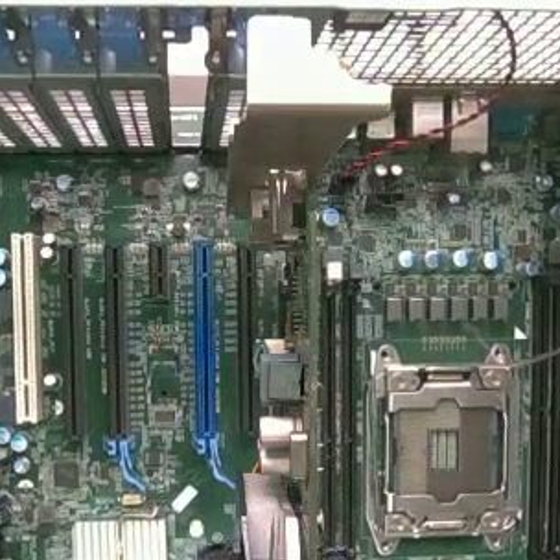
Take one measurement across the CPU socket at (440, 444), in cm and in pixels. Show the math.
Actual span ≈ 8.3 cm
Edge pixels: (440, 364), (442, 536)
Span in pixels = √((442 - 440)² + (536 - 364)²) = 172 px
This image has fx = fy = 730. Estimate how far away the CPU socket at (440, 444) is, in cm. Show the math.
Distance from the camera = focal length × actual span / span in pixels = 730 × 8.3 / 172 = 35.2 cm
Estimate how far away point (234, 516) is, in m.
0.35
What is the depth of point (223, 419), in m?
0.34
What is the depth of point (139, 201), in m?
0.34
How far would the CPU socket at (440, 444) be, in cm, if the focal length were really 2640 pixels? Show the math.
Distance from the camera = focal length × actual span / span in pixels = 2640 × 8.3 / 172 = 127.4 cm
